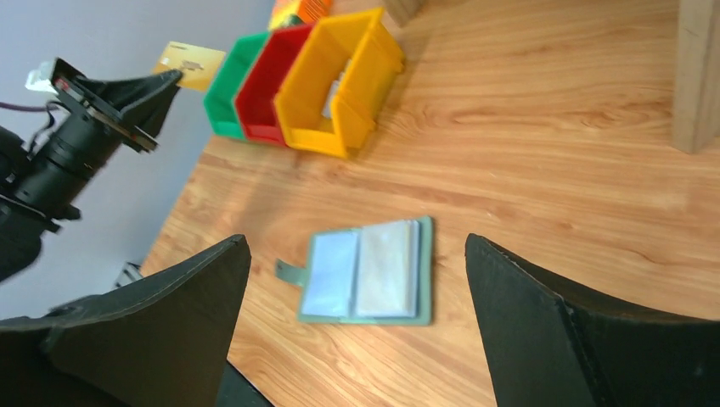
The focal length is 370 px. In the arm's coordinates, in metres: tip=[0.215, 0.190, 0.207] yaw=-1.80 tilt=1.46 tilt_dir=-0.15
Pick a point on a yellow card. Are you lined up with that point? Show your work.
Yellow card: at (196, 59)
Spot straight below the gripper: (502, 330)
Offset right in the image ≈ -0.234 m
Offset up in the image ≈ 0.304 m
Image right, in the arm's axes = (cos(yaw), sin(yaw)) = (cos(-1.80), sin(-1.80)) = (-0.227, -0.974)
Image up, in the arm's axes = (-sin(yaw), cos(yaw)) = (0.974, -0.227)
Move = offset right × image right + offset up × image up = -0.234 × (-0.227, -0.974) + 0.304 × (0.974, -0.227) = (0.349, 0.159) m
Goal = tip + move = (0.215, 0.190) + (0.349, 0.159) = (0.564, 0.349) m
Length of the move = √(0.349² + 0.159²) = 0.384 m
Lined up (within 0.02 m)? 0.384 ≥ 0.02, so no
